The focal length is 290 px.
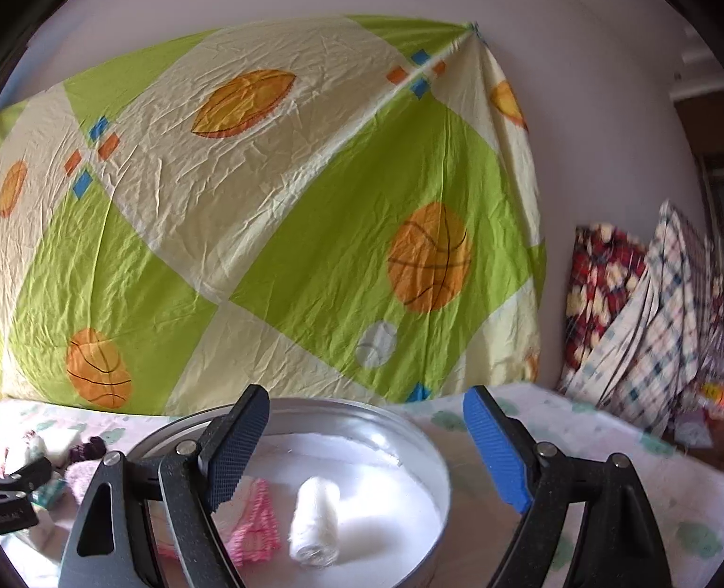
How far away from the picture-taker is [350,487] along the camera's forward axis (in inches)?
9.03

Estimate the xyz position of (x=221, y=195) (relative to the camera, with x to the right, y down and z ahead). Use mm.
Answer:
(-184, -132, 332)

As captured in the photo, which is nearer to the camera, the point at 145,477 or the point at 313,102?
the point at 145,477

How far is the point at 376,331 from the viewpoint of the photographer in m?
0.410

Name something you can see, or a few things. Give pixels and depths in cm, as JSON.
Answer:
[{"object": "round tin", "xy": [423, 457], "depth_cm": 21.7}, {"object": "white roll", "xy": [315, 518], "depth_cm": 15.1}]

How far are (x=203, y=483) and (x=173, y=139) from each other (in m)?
0.431

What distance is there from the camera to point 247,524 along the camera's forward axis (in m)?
0.148

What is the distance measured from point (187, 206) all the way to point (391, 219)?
0.285 meters

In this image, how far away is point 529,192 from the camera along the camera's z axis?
41.7 centimetres

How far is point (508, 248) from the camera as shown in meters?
0.415

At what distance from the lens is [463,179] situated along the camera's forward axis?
0.417 meters

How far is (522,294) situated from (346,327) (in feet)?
0.922

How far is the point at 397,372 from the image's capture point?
42.1 cm

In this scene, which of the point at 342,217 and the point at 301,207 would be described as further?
the point at 342,217

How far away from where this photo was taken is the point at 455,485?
0.223 m

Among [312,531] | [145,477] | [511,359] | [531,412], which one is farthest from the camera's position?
[511,359]

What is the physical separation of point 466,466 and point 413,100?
0.507 meters

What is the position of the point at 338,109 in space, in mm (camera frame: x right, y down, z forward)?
(-35, -272, 362)
